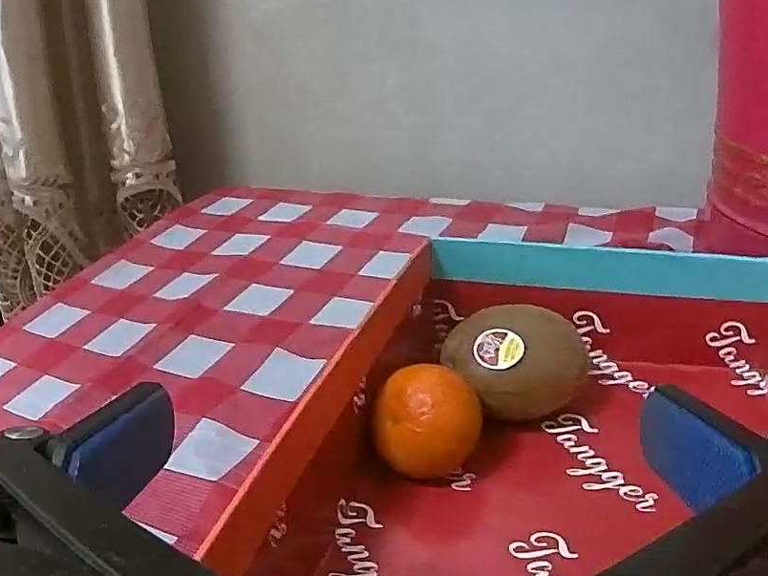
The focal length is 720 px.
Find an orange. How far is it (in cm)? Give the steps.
Position in the image: (428, 418)
Edges: (426, 364), (426, 479)
Apparent span = 479 - 364 = 115 px
True span ≈ 4.3 cm
Distance from the camera = focal length * true span / apparent span = 720 * 4.3 / 115 = 26.9 cm
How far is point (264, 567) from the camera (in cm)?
18.5
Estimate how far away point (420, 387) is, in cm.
25.2
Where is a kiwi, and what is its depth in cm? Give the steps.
Position in the image: (523, 358)
Edges: (477, 312), (563, 406)
Apparent span = sqrt((563 - 477)^2 + (406 - 312)^2) = 127 px
True span ≈ 5.1 cm
Distance from the camera = focal length * true span / apparent span = 720 * 5.1 / 127 = 28.9 cm
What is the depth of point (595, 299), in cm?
31.6
